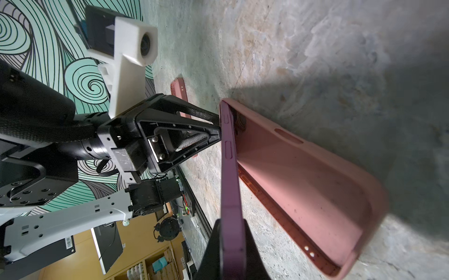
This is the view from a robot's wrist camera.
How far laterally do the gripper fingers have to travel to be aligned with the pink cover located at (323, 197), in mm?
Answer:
That's 59mm to the right.
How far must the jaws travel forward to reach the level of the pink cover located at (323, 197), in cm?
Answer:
Looks like 1.0cm.
